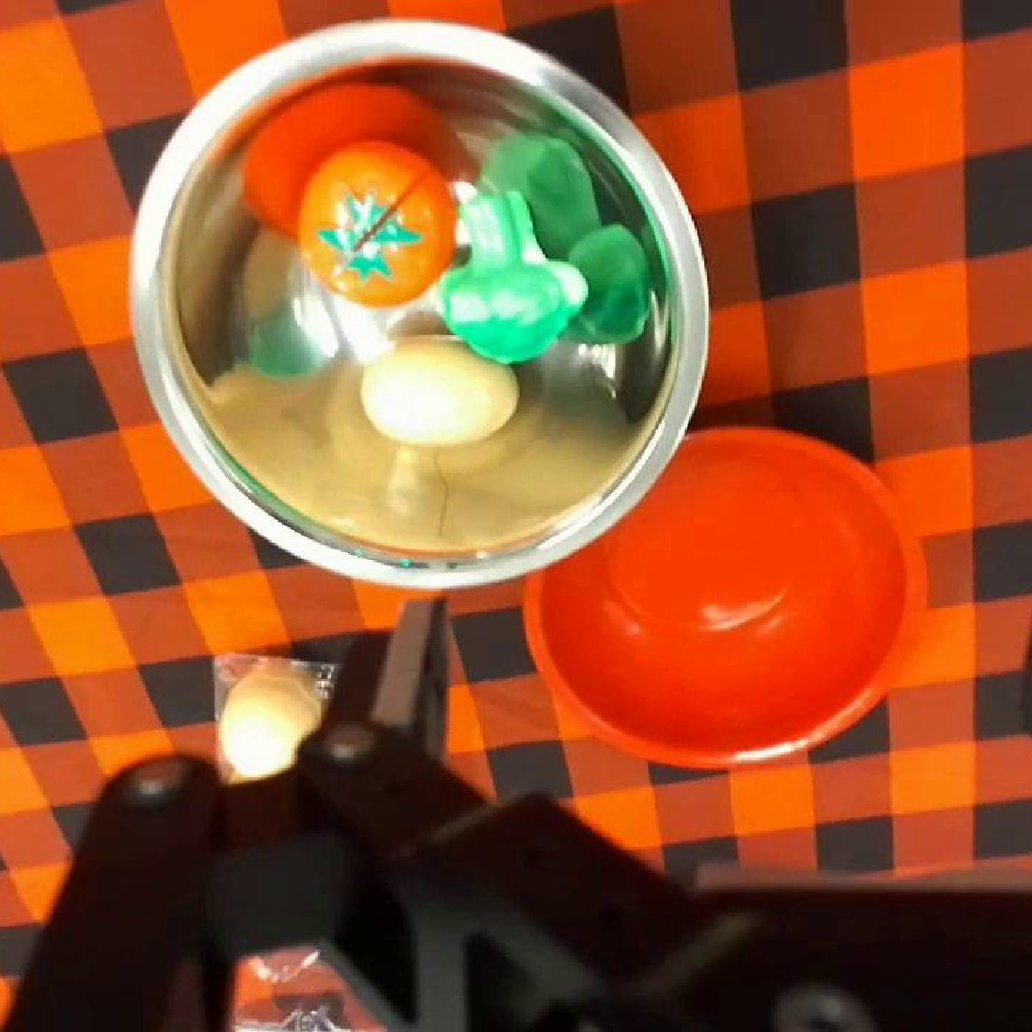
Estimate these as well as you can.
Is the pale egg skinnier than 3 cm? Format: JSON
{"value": false}
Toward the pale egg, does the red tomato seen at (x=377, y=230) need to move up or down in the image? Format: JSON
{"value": "down"}
